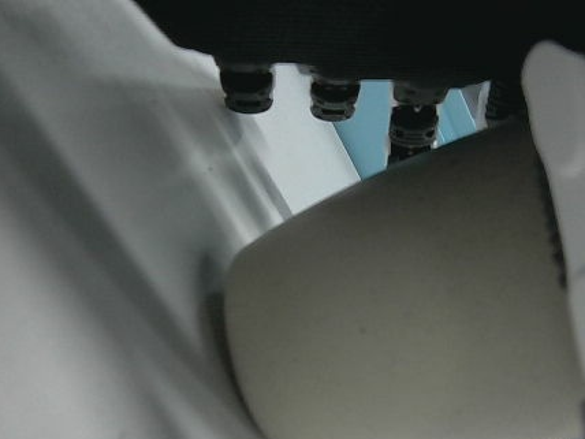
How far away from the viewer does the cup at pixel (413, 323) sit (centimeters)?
10.8 centimeters
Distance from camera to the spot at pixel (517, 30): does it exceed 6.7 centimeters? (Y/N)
Y
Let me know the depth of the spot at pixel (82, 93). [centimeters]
14.4 centimeters
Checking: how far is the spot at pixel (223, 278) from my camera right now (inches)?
6.7 inches
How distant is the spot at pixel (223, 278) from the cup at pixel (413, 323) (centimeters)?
7.3 centimeters
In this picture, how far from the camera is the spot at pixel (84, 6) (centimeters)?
16.7 centimeters
